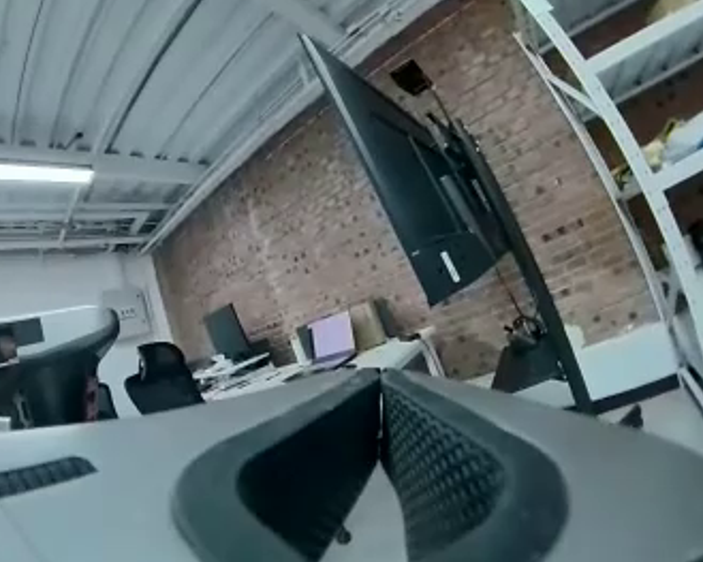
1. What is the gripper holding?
Nothing, its fingers are closed and empty
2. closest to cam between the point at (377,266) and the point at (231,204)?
The point at (377,266)
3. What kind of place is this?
An office or workshop room
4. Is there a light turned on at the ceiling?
Yes, it's on
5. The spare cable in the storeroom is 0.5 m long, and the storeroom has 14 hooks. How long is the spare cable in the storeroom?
The spare cable is 0.5 m long.
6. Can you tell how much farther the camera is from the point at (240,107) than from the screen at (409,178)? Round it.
177 centimetres
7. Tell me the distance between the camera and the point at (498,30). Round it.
132 centimetres
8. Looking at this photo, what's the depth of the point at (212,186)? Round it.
293 centimetres
